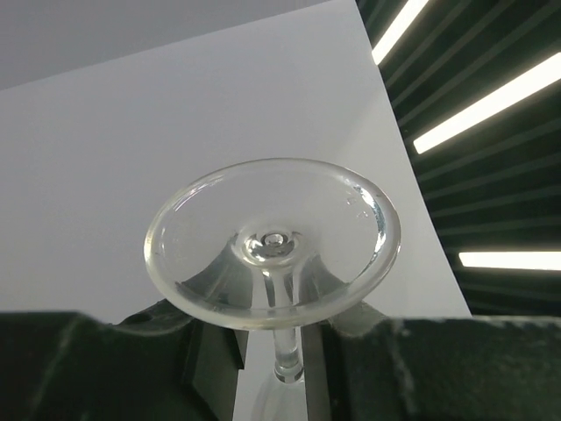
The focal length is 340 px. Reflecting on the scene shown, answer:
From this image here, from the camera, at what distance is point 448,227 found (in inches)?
104.66

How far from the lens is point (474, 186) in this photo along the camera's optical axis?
7.410ft

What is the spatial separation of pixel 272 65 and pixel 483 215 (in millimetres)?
2107

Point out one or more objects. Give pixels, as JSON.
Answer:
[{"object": "clear glass wine glass", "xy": [272, 241]}]

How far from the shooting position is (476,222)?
2.352 meters

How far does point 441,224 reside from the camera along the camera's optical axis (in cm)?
272.9

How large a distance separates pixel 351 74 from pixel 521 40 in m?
1.455

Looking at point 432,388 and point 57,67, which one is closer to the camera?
point 432,388

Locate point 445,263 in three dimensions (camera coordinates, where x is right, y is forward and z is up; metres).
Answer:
(0.363, 0.767, -0.112)

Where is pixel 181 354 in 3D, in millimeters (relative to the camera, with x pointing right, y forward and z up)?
(-17, 56, -23)

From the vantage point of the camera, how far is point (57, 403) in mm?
32

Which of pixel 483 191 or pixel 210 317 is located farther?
pixel 483 191

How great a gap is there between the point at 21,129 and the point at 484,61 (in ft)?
6.938

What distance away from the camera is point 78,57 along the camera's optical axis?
0.583 meters

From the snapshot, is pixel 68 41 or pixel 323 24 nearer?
pixel 68 41

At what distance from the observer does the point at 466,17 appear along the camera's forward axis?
185.7 centimetres

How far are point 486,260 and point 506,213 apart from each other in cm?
42.1

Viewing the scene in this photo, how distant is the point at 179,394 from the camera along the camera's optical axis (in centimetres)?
6.2
